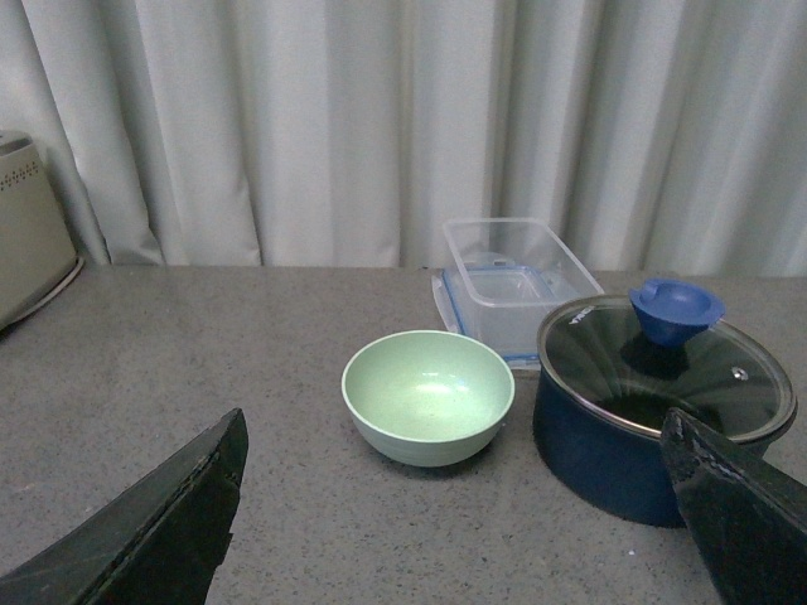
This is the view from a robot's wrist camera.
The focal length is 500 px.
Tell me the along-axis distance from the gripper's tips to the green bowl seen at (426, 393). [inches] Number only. 11.0
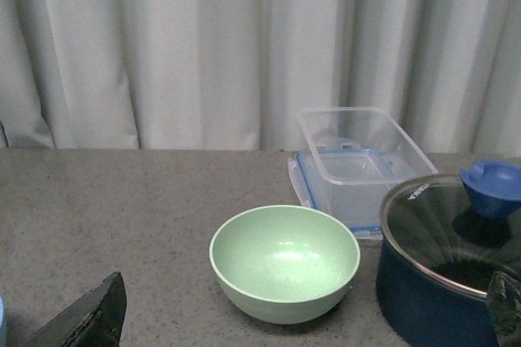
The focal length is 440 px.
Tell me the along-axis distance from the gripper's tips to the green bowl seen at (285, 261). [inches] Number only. 11.0
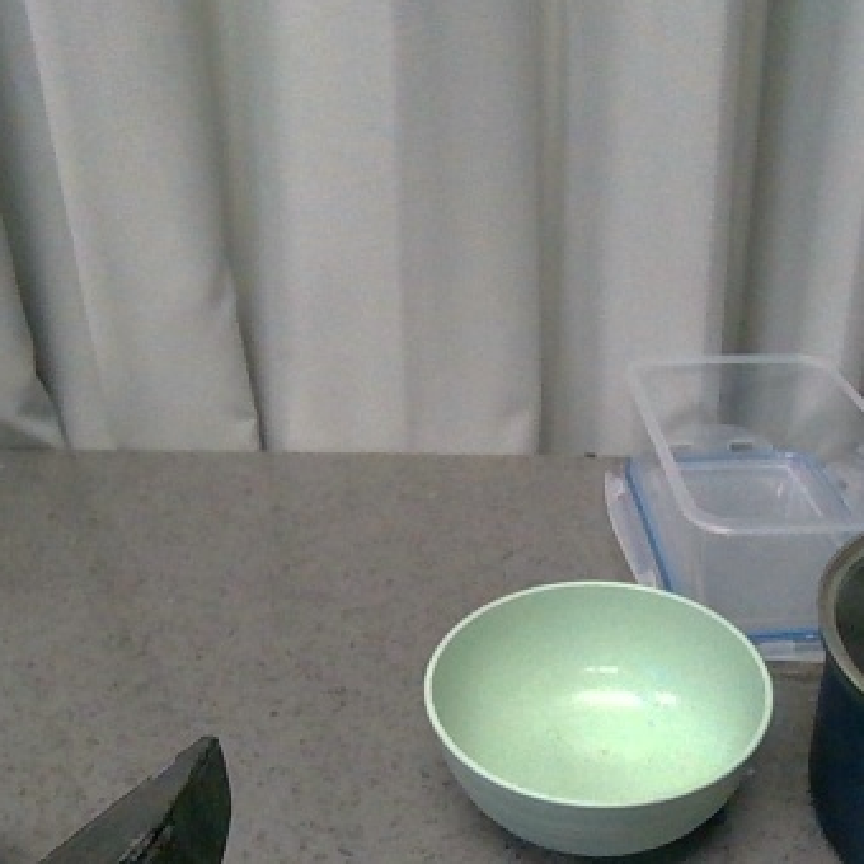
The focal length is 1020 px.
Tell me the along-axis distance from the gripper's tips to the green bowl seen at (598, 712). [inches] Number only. 11.0
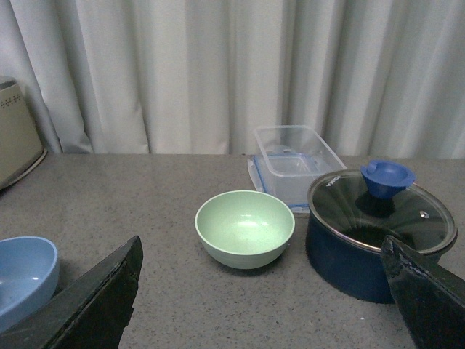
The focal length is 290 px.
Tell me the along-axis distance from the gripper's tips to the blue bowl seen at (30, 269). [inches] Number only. 7.4
